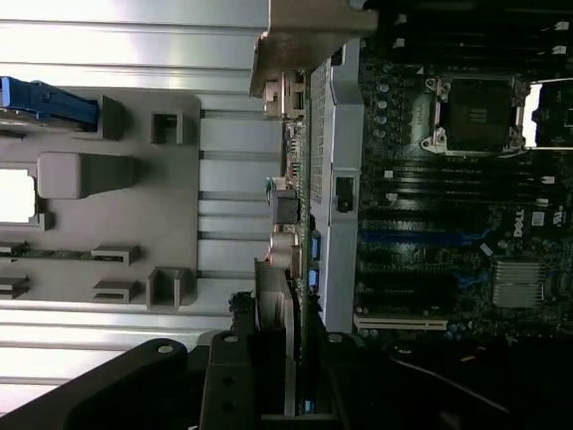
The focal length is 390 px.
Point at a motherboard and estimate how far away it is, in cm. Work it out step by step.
Position in the image: (465, 206)
Opposite edges: (463, 17), (463, 338)
Size in pixels = 338 - 17 = 321 px
True size ≈ 30.5 cm
Depth = focal length × true size / size in pixels = 390 × 30.5 / 321 = 37.1 cm
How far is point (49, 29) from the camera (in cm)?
37.5
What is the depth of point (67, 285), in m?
0.391
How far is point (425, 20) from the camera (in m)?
0.354
